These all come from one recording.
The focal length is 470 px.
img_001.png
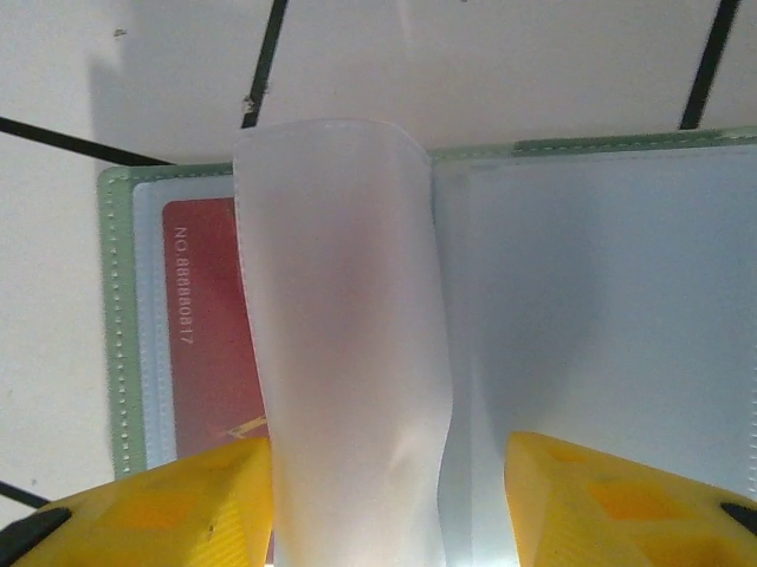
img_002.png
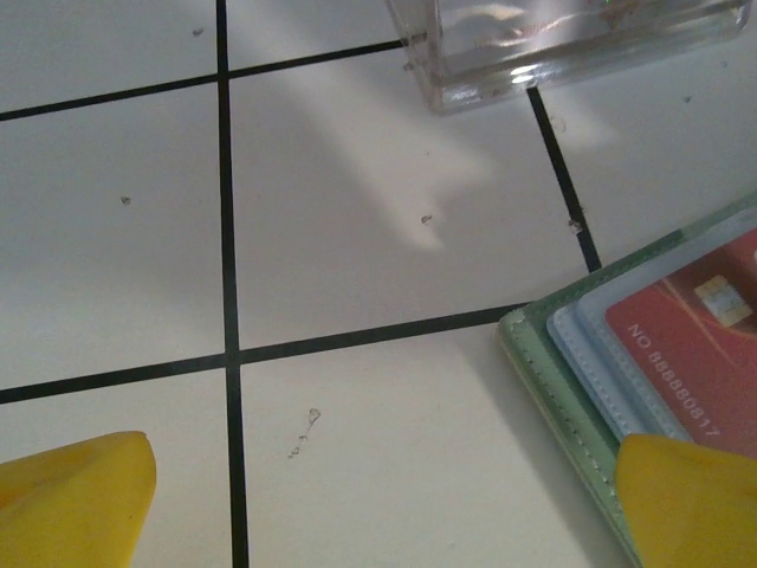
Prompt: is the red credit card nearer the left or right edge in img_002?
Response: Right

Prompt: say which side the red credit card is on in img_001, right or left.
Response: Left

